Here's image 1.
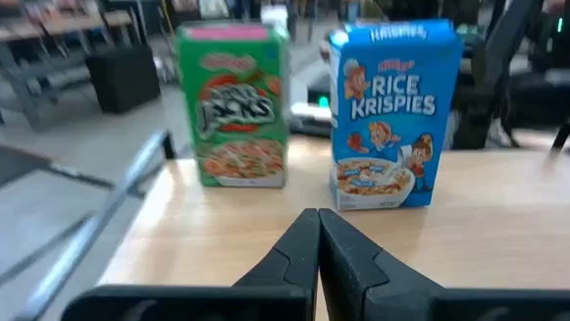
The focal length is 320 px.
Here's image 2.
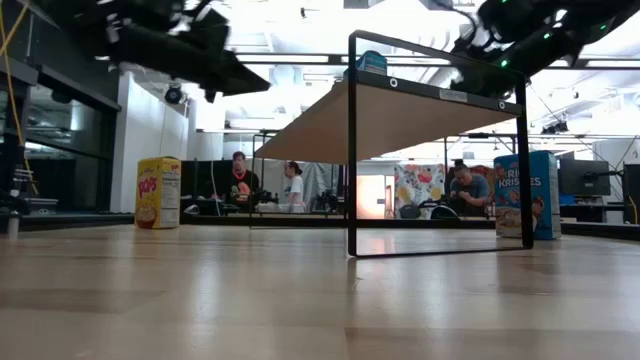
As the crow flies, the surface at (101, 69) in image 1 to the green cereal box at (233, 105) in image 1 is 333 cm.
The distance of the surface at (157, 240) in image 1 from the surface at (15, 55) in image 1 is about 347 cm.
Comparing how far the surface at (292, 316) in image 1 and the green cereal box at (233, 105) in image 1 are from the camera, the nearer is the surface at (292, 316) in image 1.
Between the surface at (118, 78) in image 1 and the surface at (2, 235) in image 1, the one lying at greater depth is the surface at (118, 78) in image 1.
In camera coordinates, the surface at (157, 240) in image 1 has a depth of 22 cm.
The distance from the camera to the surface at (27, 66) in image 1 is 285 cm.
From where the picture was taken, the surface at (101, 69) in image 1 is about 300 cm away.
